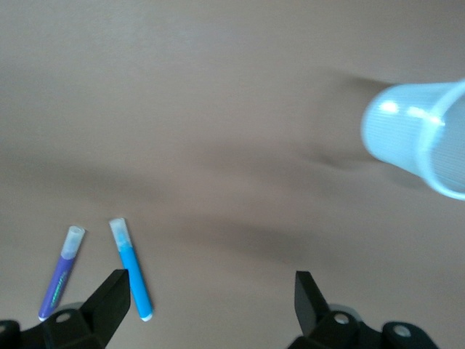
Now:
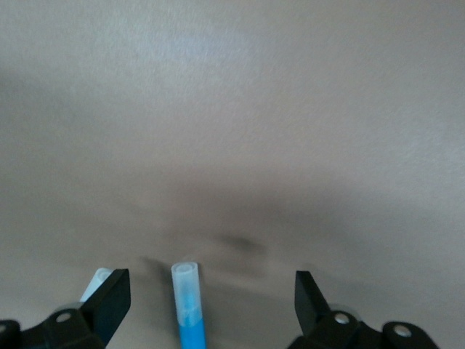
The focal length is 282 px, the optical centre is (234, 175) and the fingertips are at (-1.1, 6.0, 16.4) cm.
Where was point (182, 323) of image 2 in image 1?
[119, 249]
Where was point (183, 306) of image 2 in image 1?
[118, 240]
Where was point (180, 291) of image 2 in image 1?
[116, 232]
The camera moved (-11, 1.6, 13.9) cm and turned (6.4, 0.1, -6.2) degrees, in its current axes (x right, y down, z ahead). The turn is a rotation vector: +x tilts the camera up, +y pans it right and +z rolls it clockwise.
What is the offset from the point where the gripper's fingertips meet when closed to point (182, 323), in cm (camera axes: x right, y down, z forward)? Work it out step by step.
In image 1: (119, 249)
Lens distortion: small
Corrected for the turn = (119, 249) rotated by (-6.4, -0.1, 6.2) degrees = (105, 270)
Shift in x = 105 - 182 = -77 px
Pixels from centre = 105 - 234 = -129 px
Depth = (focal length · move right - pixels from centre · move ahead) / shift = (282 · (-11) - (-129) · 13.9) / (-77) = (-3102 - (-1793.1)) / (-77) = -1308.9 / (-77) = 17.0 cm
Right of the camera = (x - centre x) · depth / focal length = (182 - 234) · 17.0 / 282 = -3.1 cm
Down from the camera = (y - centre y) · depth / focal length = (323 - 175) · 17.0 / 282 = 8.9 cm
From the fingertips = (right, down, depth) - fingertips = (-3.1, 8.9, 17.0) - (-1.1, 6.0, 16.4) = (-2.0, 2.9, 0.6) cm
Between the fingers? no
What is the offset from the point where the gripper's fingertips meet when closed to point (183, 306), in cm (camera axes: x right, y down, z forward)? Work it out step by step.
In image 1: (118, 240)
Lens distortion: small
Corrected for the turn = (118, 240) rotated by (-6.4, -0.1, 6.2) degrees = (106, 261)
Shift in x = 106 - 183 = -77 px
Pixels from centre = 106 - 234 = -128 px
Depth = (focal length · move right - pixels from centre · move ahead) / shift = (282 · (-11) - (-128) · 13.9) / (-77) = (-3102 - (-1779.2)) / (-77) = -1322.8 / (-77) = 17.2 cm
Right of the camera = (x - centre x) · depth / focal length = (183 - 234) · 17.2 / 282 = -3.1 cm
Down from the camera = (y - centre y) · depth / focal length = (306 - 175) · 17.2 / 282 = 8.0 cm
From the fingertips = (right, down, depth) - fingertips = (-3.1, 8.0, 17.2) - (-1.1, 6.0, 16.4) = (-2.0, 2.0, 0.8) cm
Between the fingers? no
